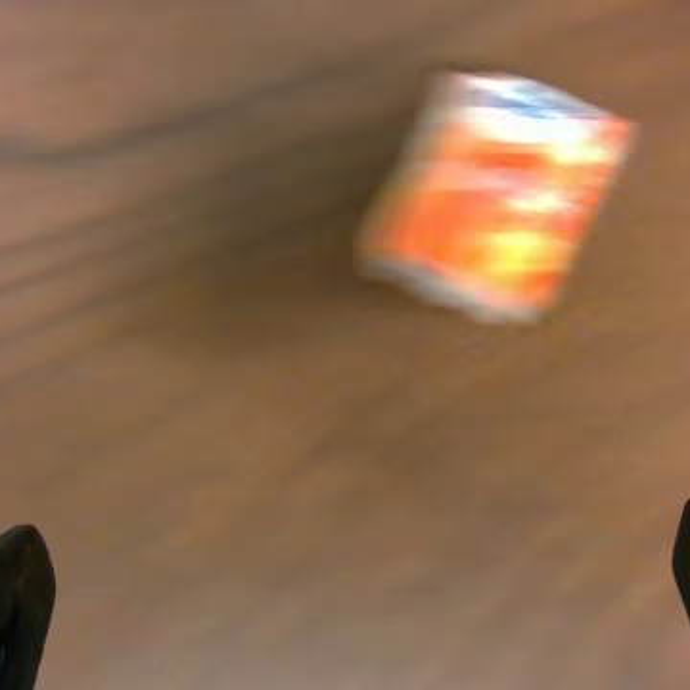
Input: pointing at the orange printed packet: required horizontal and vertical move
A) right 4.1cm, then up 2.4cm
B) right 4.1cm, then down 2.4cm
C) left 4.1cm, then down 2.4cm
D) left 4.1cm, then up 2.4cm
Output: A
Input: fingertips to the orange printed packet, forward component along the approach axis only?
A) 6.6cm
B) 12.4cm
C) 23.3cm
D) 3.5cm
Output: B
